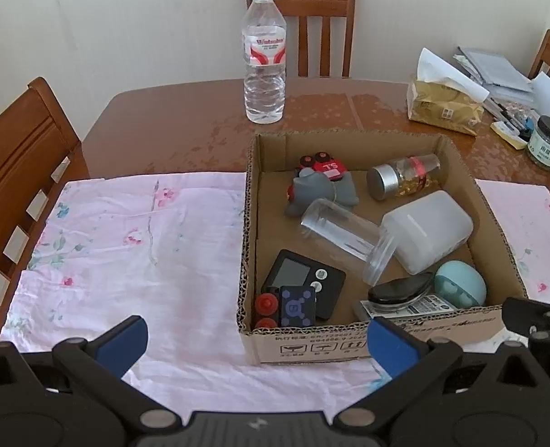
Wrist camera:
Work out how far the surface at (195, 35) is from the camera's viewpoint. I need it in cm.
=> It's about 112.0 centimeters away.
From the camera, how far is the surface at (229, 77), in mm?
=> It's about 1267 millimeters away.
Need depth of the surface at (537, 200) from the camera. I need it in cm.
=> Close to 41.2 centimeters.
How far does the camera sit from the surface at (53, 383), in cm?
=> The camera is 7.6 centimeters from the surface at (53, 383).
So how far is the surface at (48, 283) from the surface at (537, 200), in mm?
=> About 694 millimeters.
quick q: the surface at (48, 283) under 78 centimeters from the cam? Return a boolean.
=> true
